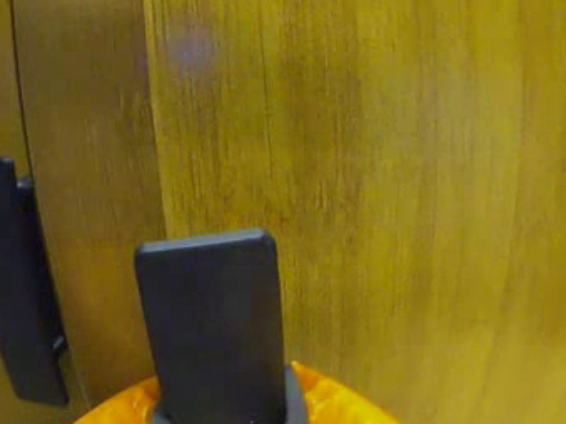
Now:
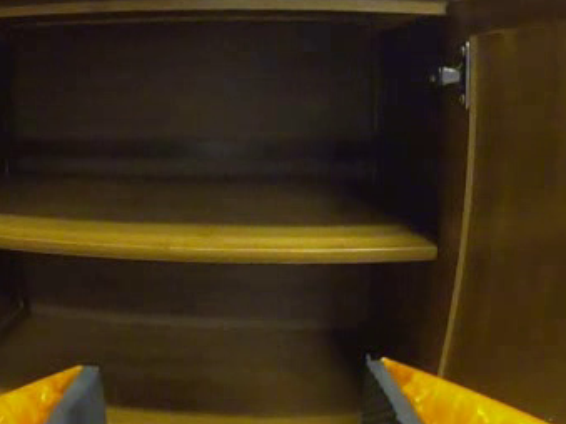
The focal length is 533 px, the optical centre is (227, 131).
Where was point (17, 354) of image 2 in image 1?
hidden
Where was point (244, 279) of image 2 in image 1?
hidden
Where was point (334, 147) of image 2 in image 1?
hidden
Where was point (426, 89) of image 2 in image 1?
out of view
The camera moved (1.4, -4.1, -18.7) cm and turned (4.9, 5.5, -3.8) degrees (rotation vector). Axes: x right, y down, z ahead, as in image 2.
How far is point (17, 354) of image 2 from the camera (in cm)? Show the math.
Same point in image 1: hidden, so can't triangulate
Depth by eye ≈ 68.3 cm
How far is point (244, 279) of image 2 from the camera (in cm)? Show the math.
Same point in image 1: hidden, so can't triangulate
Depth by eye ≈ 80.7 cm
